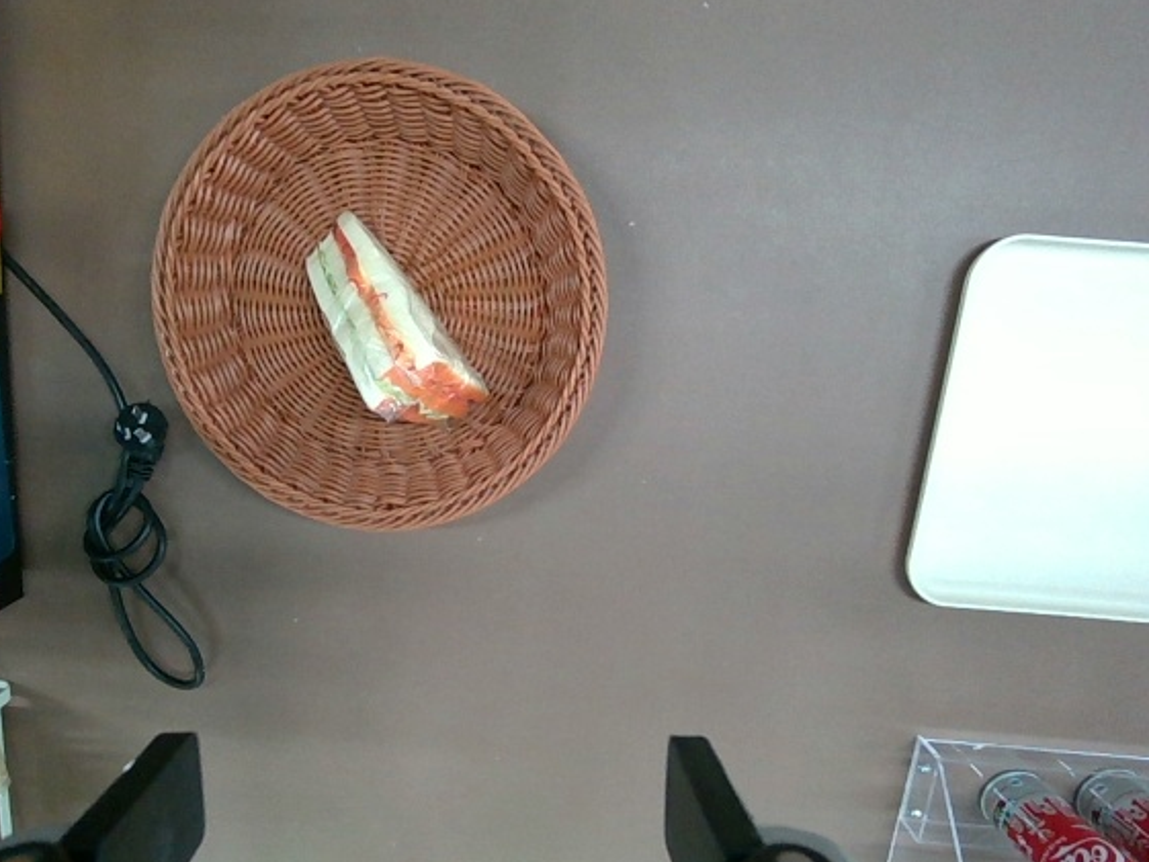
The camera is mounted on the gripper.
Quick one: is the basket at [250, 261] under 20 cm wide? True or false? False.
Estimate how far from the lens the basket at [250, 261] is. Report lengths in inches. About 21.4 in from the camera.
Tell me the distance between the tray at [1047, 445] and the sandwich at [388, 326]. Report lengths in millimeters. 469 mm or so.
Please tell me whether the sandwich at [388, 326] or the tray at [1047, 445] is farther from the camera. The tray, it's more distant.
